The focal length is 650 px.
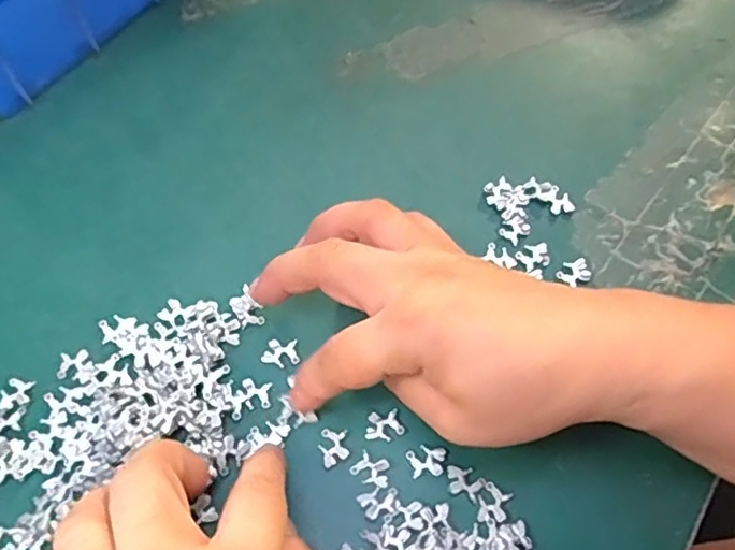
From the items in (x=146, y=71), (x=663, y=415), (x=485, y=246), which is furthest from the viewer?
(x=146, y=71)

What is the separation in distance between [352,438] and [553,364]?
0.313 ft

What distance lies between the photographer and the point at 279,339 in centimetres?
29.1

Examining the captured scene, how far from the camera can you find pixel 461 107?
0.35 meters

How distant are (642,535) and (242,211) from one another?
0.23 metres

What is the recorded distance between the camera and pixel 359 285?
246 mm

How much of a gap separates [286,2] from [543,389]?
10.90 inches

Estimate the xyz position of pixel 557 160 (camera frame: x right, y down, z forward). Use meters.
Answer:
(0.097, -0.059, 0.332)

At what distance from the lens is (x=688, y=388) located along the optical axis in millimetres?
224

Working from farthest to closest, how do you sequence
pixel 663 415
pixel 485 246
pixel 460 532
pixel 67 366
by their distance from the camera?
1. pixel 485 246
2. pixel 67 366
3. pixel 460 532
4. pixel 663 415

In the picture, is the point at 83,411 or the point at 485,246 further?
the point at 485,246

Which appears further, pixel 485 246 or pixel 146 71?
pixel 146 71

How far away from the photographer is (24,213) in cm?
32.2

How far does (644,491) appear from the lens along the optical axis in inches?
10.51

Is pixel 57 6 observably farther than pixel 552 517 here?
Yes

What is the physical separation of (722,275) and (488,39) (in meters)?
0.18

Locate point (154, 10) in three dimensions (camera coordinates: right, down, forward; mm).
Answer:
(-124, -154, 378)

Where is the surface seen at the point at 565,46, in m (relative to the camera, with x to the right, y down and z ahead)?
(0.112, -0.129, 0.368)

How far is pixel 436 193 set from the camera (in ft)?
1.08

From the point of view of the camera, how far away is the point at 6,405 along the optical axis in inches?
10.81

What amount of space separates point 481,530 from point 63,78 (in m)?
0.31

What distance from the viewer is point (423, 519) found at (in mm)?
256

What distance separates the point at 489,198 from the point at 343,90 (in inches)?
4.01
